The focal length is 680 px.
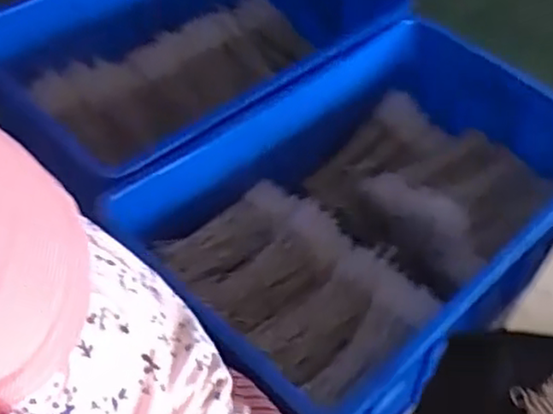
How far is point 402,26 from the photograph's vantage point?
1.03 m

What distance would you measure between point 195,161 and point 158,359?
1.971 feet

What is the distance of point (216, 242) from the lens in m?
0.94

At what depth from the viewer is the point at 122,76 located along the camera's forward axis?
1.19 meters

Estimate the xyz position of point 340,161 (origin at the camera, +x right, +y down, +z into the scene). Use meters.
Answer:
(0.103, -0.072, 1.074)

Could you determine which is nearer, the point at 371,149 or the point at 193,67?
the point at 371,149

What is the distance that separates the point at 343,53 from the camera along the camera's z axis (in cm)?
101.0

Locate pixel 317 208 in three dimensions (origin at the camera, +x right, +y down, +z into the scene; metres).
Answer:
(0.058, 0.002, 0.947)

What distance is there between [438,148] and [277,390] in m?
0.56

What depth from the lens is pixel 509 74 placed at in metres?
1.00

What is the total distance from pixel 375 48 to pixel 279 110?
0.687ft

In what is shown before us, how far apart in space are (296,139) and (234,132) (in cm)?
12.8

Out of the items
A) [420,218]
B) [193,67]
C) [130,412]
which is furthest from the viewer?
[193,67]

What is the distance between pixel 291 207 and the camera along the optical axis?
96.7 cm

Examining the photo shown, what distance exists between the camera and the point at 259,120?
921 mm

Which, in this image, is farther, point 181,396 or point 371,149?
point 371,149

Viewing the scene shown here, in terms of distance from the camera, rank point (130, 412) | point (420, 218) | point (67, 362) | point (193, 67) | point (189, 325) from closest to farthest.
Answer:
point (67, 362), point (130, 412), point (189, 325), point (420, 218), point (193, 67)

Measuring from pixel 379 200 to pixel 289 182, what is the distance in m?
0.15

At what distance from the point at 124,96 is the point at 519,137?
666 millimetres

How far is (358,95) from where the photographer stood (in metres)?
1.02

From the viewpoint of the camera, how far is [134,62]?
124.5cm

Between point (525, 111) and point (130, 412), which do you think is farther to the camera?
point (525, 111)

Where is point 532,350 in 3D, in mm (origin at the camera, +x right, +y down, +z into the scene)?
(188, 105, 476)
